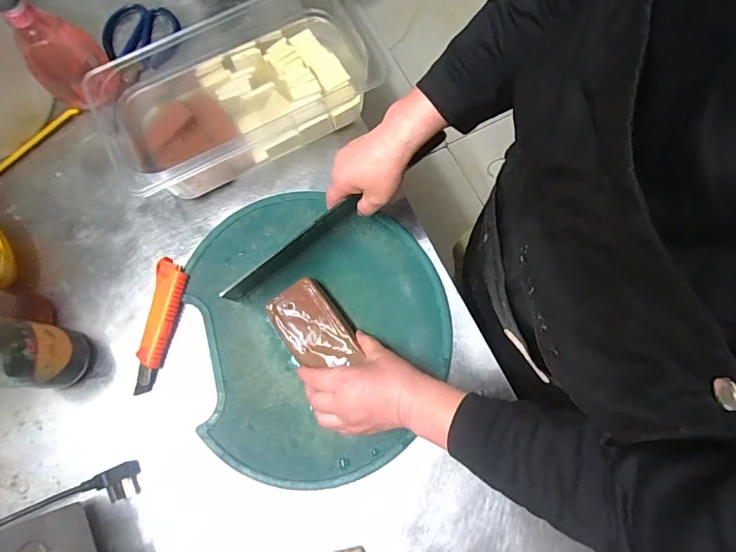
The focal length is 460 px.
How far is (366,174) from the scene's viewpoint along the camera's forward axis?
0.443 metres

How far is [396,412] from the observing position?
42.5 cm

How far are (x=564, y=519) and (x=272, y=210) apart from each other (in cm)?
43.8

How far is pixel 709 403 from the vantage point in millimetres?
189

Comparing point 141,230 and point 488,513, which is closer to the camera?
point 488,513

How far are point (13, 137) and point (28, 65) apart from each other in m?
0.101

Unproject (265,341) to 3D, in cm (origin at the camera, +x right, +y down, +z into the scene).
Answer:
(-11.8, 7.6, 53.0)

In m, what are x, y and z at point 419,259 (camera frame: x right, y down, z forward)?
(0.062, -0.020, 0.550)

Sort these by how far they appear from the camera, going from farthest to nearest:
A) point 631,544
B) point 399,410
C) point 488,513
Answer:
point 488,513, point 399,410, point 631,544

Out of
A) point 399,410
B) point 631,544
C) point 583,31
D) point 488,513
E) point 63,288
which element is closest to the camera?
point 583,31

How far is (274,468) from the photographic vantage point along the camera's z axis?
1.624ft

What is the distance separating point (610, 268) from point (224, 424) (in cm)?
42.8

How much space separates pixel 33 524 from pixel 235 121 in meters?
0.465

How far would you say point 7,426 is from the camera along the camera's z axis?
1.715ft

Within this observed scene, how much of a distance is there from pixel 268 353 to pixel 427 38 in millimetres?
1355

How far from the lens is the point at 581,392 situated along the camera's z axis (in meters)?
0.263

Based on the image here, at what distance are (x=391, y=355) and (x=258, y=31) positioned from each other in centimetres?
43.8

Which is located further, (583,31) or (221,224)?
(221,224)

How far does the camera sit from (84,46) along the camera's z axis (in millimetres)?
583

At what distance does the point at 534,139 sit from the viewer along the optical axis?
292mm

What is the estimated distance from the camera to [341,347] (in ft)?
1.618

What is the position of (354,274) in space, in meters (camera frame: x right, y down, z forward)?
(-0.016, -0.001, 0.545)

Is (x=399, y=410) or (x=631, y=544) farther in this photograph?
(x=399, y=410)
